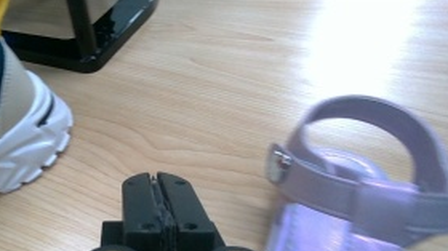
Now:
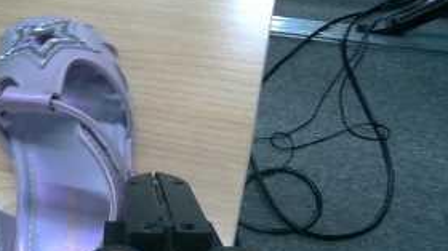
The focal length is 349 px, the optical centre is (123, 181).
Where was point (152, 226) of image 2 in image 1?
on the gripper
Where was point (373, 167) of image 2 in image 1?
out of view
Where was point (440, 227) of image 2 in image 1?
out of view
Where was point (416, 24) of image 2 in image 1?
out of view
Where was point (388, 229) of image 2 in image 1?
out of view
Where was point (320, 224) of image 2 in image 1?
out of view
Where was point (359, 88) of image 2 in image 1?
out of view
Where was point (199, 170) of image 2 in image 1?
out of view
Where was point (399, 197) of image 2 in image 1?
out of view
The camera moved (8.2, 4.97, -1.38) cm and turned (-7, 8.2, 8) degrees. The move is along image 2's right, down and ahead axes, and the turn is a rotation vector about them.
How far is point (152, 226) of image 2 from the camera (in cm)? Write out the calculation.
Match in image 1: it moves with the camera, so can't triangulate
Depth ≈ 8.2 cm
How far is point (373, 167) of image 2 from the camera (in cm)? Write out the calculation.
Match in image 1: out of view, so can't triangulate
Depth ≈ 85.6 cm
